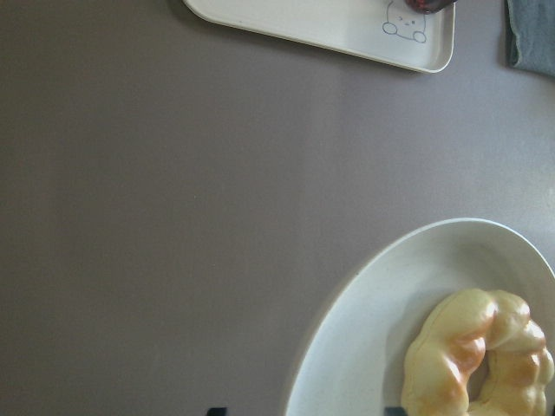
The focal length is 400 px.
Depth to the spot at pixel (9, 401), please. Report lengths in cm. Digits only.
29.6
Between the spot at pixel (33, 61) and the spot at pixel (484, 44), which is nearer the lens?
spot at pixel (33, 61)
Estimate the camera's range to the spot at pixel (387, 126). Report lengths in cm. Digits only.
43.1
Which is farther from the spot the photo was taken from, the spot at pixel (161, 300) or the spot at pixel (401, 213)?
spot at pixel (401, 213)
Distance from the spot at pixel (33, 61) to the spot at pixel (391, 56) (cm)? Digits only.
33.5
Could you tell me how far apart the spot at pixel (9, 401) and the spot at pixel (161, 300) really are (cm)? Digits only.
12.8
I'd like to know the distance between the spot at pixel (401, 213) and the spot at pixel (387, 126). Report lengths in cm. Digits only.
9.6
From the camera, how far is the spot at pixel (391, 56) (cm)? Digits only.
43.0
